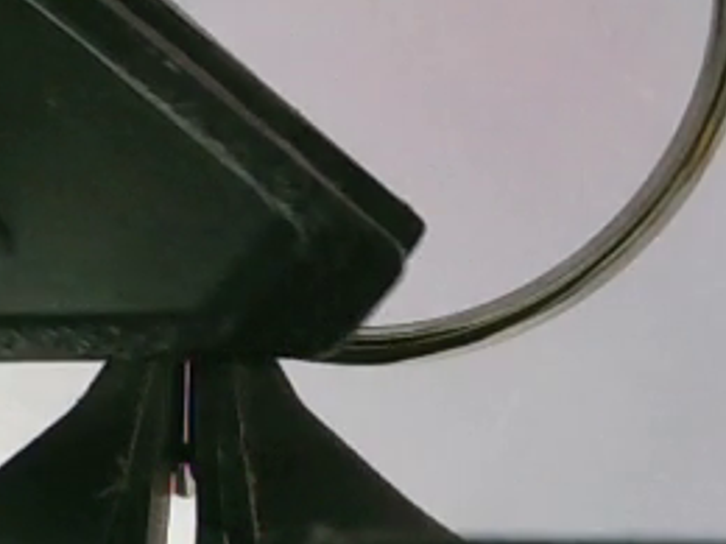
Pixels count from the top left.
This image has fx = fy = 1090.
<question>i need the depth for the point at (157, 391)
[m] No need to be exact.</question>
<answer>Approximately 0.10 m.</answer>
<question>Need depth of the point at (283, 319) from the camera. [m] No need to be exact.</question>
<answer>Roughly 0.10 m.</answer>
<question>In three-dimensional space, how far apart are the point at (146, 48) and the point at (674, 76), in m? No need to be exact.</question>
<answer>0.66 m or so.</answer>
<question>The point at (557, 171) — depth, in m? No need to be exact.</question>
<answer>Close to 0.72 m.</answer>
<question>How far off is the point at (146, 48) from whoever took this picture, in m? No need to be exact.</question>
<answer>I'd say 0.10 m.</answer>
